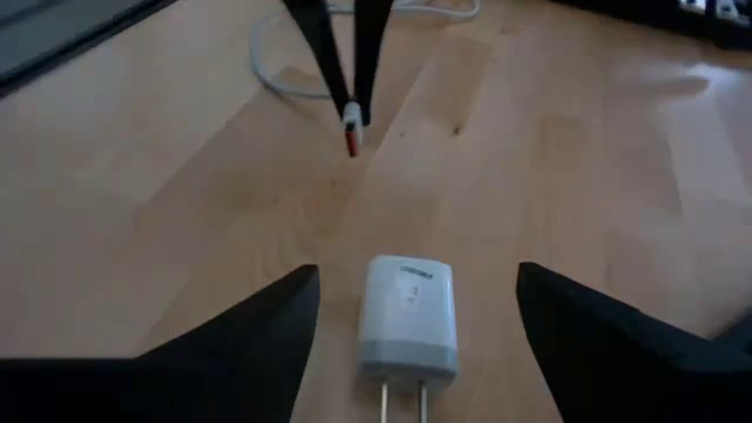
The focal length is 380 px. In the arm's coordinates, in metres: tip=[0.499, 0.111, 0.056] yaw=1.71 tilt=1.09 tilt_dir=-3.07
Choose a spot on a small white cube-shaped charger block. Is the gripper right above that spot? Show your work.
Small white cube-shaped charger block: at (408, 308)
Going straight down, the gripper lands at: (408, 301)
Gap right in the picture ≈ 0.000 m
Gap up in the picture ≈ -0.002 m
Picture right, in the arm's axes = (cos(yaw), sin(yaw)) = (cos(1.71), sin(1.71)) = (-0.139, 0.990)
Picture up, in the arm's axes = (-sin(yaw), cos(yaw)) = (-0.990, -0.139)
Move = gap right * picture right + gap up * picture up = 0.000 * (-0.139, 0.990) + (-0.002) * (-0.990, -0.139) = (0.002, 0.000) m
Target = tip + move = (0.499, 0.111) + (0.002, 0.000) = (0.501, 0.111) m
Length of the move = sqrt(0.002^2 + 0.000^2) = 0.002 m
Lined up (within 0.02 m)? 0.002 < 0.02, so yes
